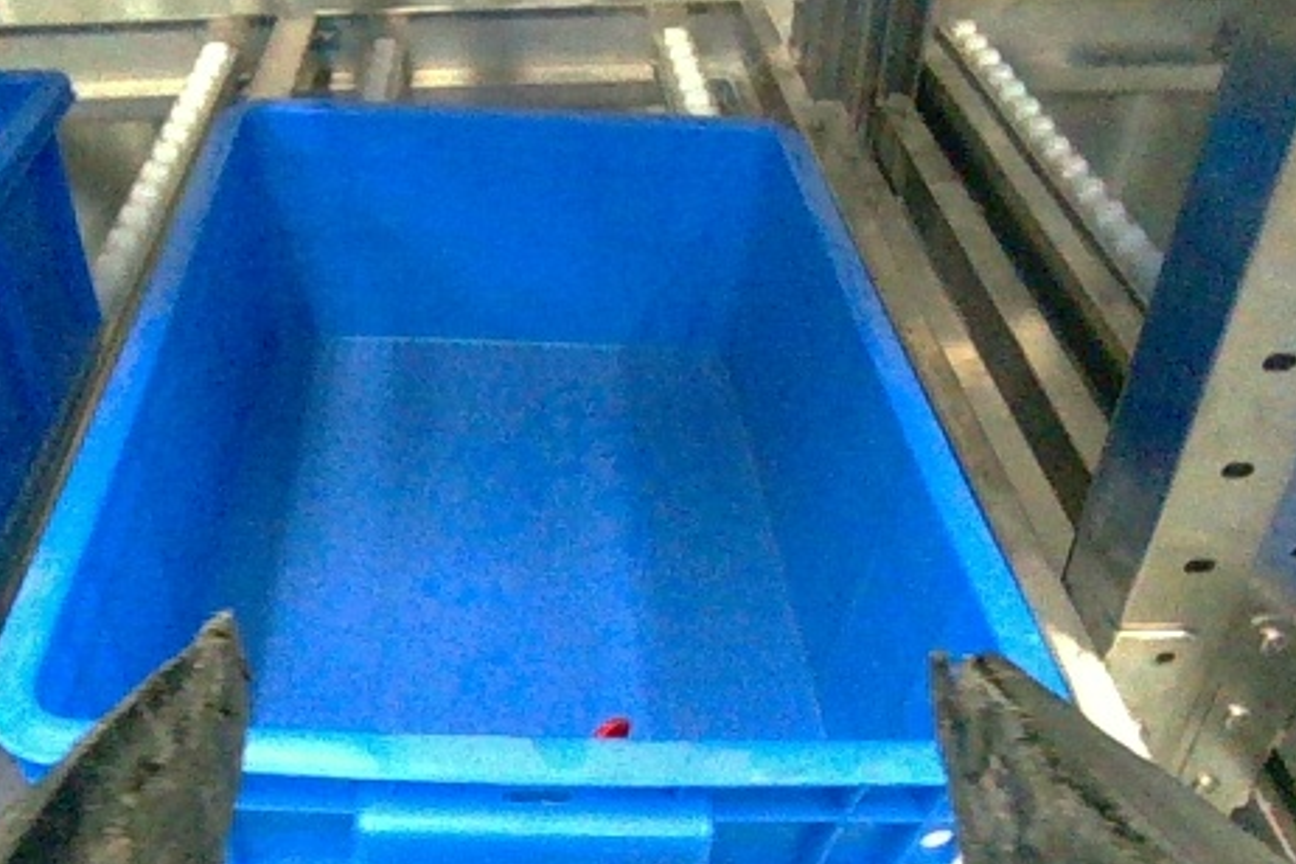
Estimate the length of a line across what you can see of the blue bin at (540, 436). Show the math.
True size ≈ 33.9 cm
Edges: (49, 535), (988, 535)
Apparent size = 988 - 49 = 939 px
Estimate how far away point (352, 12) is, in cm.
122.3
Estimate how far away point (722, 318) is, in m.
0.755
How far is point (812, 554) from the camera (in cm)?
56.6
